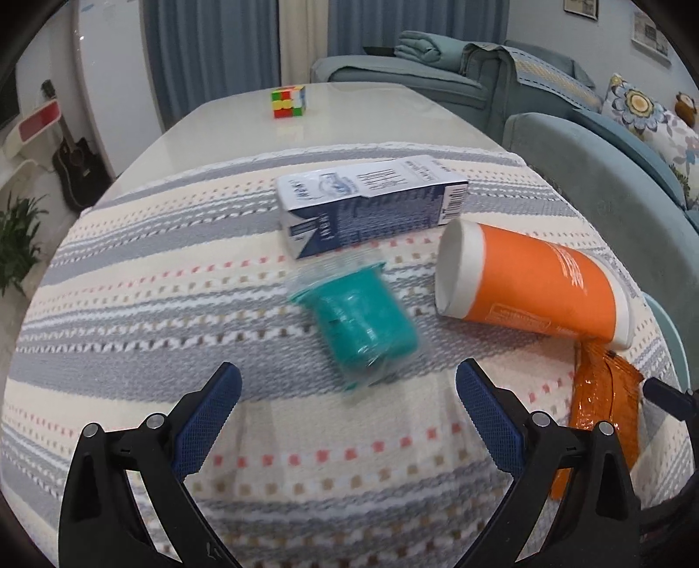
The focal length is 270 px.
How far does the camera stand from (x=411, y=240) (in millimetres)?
188

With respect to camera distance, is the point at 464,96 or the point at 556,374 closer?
the point at 556,374

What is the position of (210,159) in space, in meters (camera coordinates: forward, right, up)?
(0.303, -0.192, 0.179)

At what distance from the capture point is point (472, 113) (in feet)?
2.996

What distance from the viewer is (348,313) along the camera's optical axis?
0.123 meters

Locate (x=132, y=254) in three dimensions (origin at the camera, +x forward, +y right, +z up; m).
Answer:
(0.182, -0.197, 0.031)

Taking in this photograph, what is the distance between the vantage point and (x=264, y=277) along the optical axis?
16.6 cm

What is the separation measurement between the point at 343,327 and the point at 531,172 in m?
0.375

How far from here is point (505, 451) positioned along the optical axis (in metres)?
0.062

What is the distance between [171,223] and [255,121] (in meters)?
0.327

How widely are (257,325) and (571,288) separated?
0.556 ft

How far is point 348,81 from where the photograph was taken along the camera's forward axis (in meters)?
0.770

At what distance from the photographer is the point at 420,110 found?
1.537ft

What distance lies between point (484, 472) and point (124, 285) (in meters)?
0.270

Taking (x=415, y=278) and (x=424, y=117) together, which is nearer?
(x=415, y=278)

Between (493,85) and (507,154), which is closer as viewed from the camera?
(507,154)

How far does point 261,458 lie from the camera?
3.96 inches

